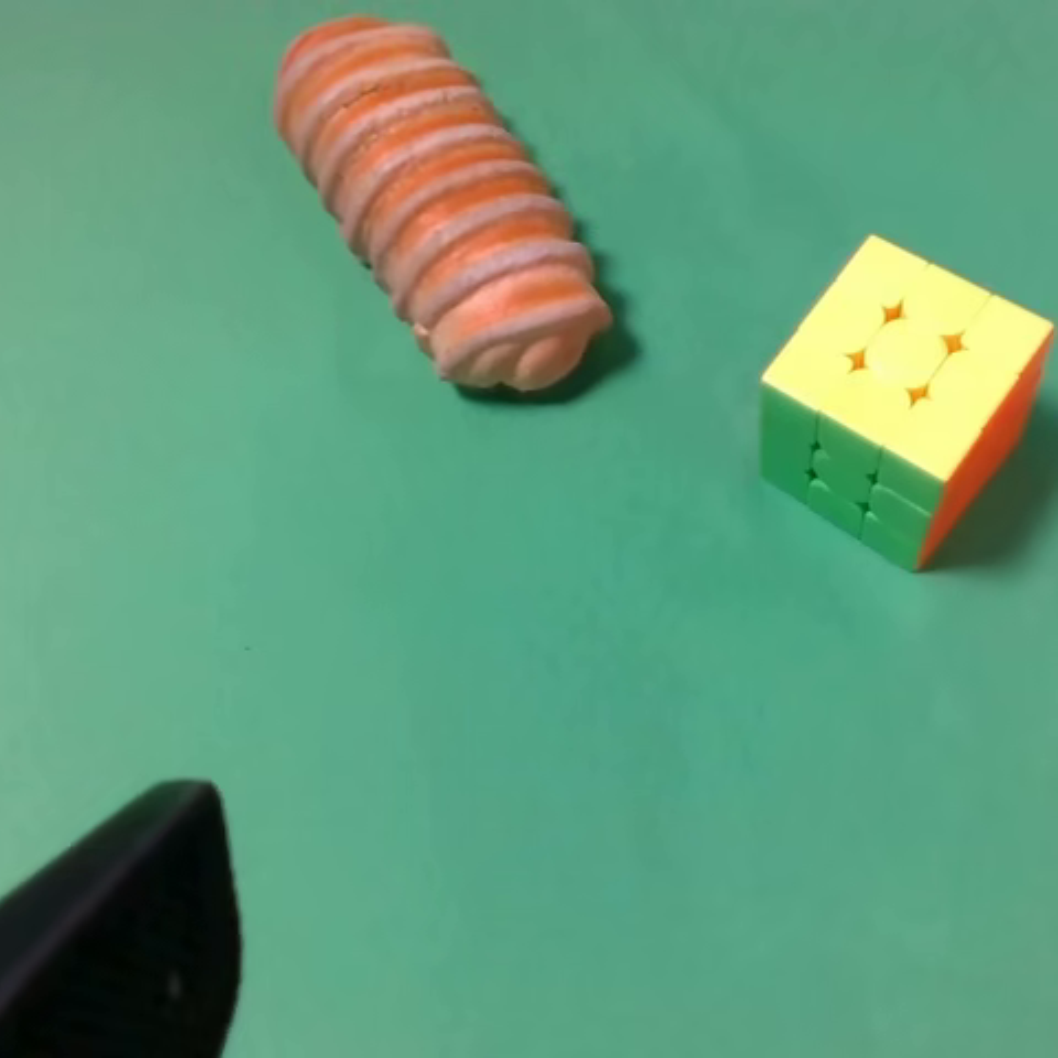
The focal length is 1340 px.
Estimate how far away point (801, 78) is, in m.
0.414
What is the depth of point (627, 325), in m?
0.385
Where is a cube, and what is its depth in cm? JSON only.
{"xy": [902, 386], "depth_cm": 30.6}
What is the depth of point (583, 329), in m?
0.360
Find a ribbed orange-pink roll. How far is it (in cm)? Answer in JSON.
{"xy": [450, 214], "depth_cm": 35.3}
